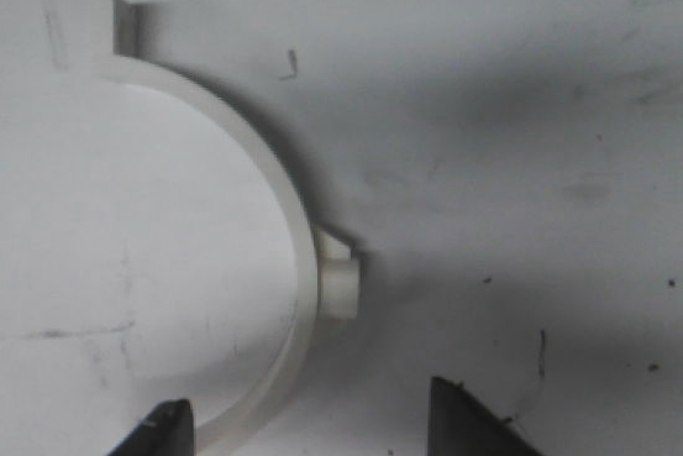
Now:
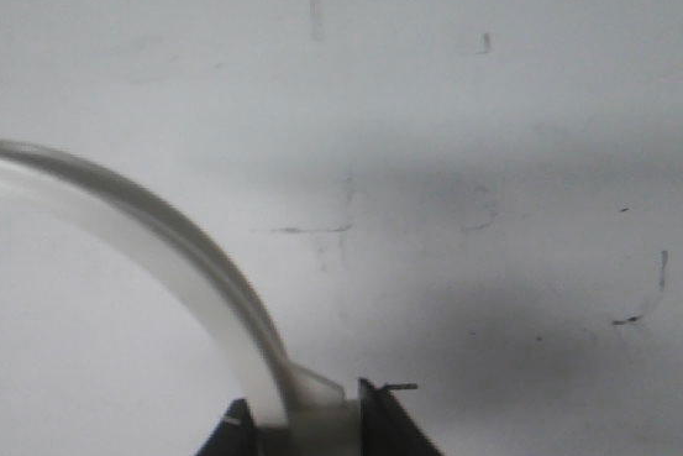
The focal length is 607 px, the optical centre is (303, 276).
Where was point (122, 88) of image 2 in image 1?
out of view
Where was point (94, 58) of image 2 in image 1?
out of view
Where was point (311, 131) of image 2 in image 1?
[63, 199]
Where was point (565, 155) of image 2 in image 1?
[405, 215]
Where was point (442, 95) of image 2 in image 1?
[236, 144]
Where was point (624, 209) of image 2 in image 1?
[487, 282]
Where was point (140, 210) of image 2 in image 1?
moved
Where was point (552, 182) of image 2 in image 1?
[392, 252]
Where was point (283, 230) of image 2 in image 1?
[41, 334]
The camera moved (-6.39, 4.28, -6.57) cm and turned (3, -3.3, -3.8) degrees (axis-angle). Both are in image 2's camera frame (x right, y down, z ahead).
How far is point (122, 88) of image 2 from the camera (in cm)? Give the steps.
In image 1: out of view, so can't triangulate
Estimated depth: about 25.9 cm
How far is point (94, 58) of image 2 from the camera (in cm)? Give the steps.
In image 1: out of view, so can't triangulate
Estimated depth: about 25.8 cm
